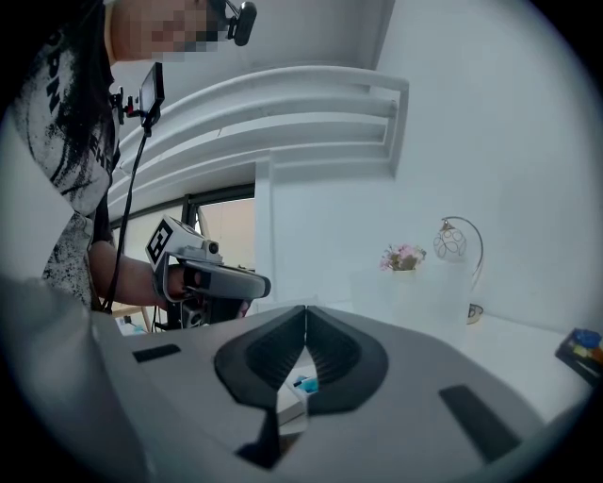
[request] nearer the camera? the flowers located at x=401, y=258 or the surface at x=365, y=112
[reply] Comparing the flowers located at x=401, y=258 and the surface at x=365, y=112, the smaller distance from the camera belongs to the flowers located at x=401, y=258.
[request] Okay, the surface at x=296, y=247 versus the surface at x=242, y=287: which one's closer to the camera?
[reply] Of the surface at x=296, y=247 and the surface at x=242, y=287, the lower depth value goes to the surface at x=242, y=287.
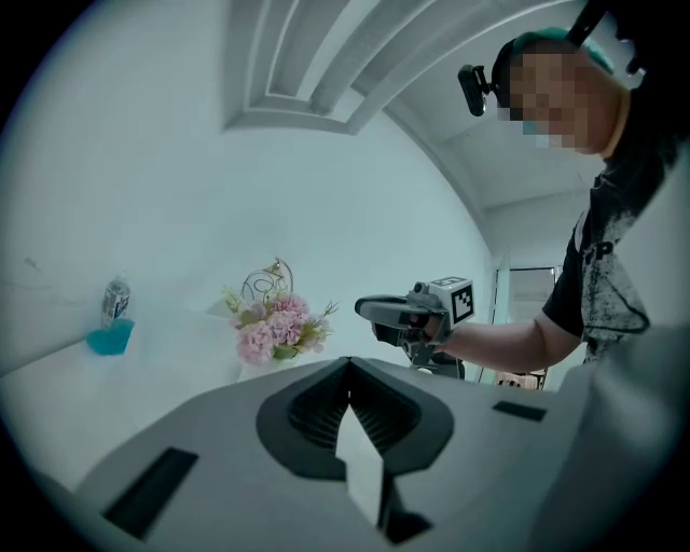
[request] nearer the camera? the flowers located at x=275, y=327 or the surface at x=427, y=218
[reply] Comparing the flowers located at x=275, y=327 and the surface at x=427, y=218, the smaller distance from the camera belongs to the flowers located at x=275, y=327.
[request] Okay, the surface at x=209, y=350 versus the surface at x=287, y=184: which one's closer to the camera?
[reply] Of the surface at x=209, y=350 and the surface at x=287, y=184, the lower depth value goes to the surface at x=209, y=350.
